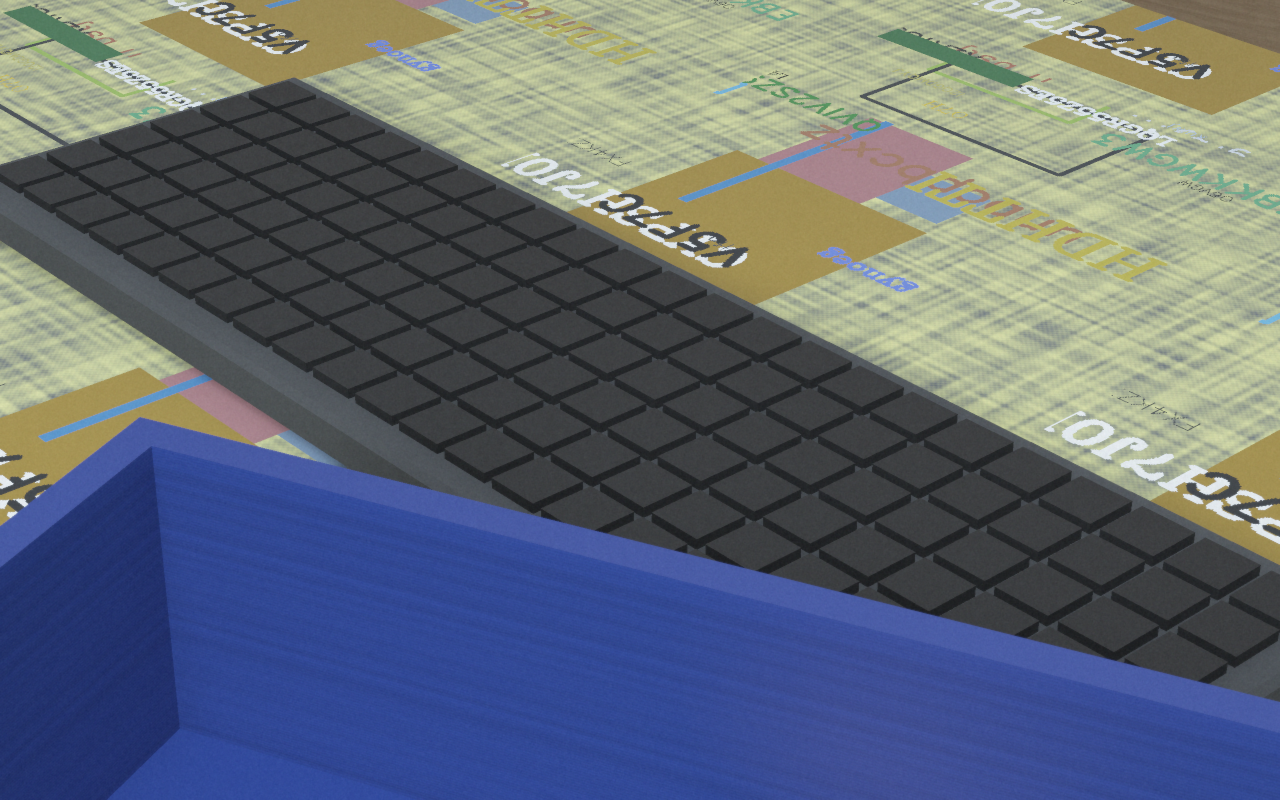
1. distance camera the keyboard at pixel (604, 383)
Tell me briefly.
Relative to the camera, the keyboard at pixel (604, 383) sits at a depth of 66.7 cm.
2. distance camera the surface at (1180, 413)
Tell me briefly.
Relative to the camera, the surface at (1180, 413) sits at a depth of 69.0 cm.
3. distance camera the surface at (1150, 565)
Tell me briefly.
Relative to the camera, the surface at (1150, 565) sits at a depth of 59.7 cm.
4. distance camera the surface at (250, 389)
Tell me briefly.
Relative to the camera, the surface at (250, 389) sits at a depth of 68.4 cm.
